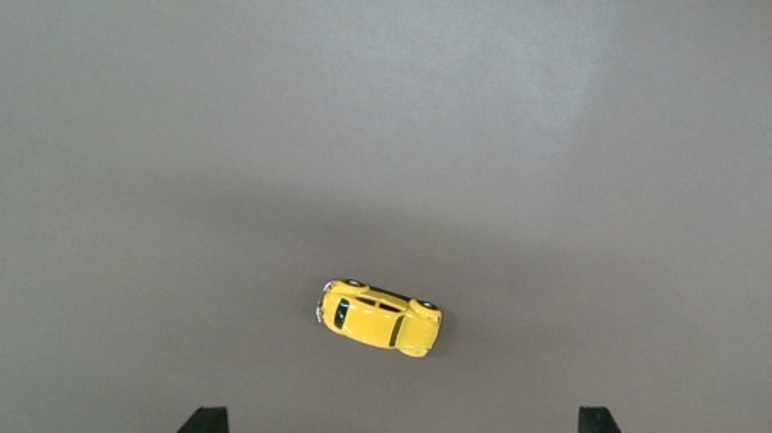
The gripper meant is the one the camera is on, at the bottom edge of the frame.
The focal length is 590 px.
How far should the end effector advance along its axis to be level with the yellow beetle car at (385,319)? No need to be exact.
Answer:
34 centimeters
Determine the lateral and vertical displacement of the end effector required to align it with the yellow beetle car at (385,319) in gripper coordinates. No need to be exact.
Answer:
4 centimeters left; 7 centimeters down
